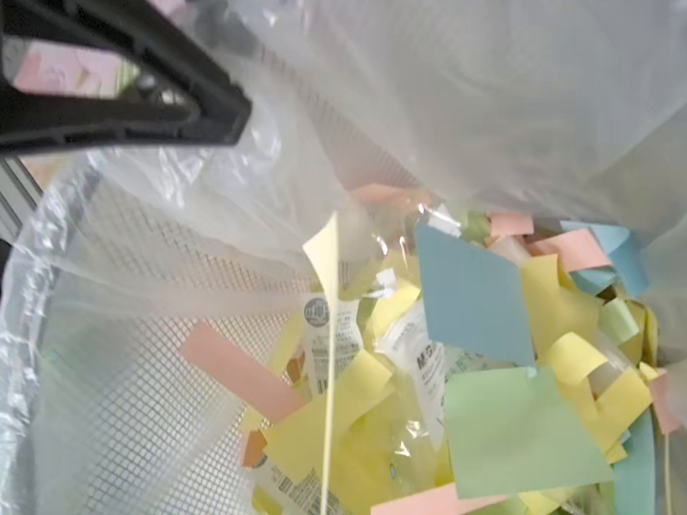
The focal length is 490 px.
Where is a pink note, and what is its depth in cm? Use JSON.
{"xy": [210, 352], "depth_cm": 21.3}
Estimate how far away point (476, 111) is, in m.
0.157
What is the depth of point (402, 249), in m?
0.237
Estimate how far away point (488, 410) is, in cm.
19.7
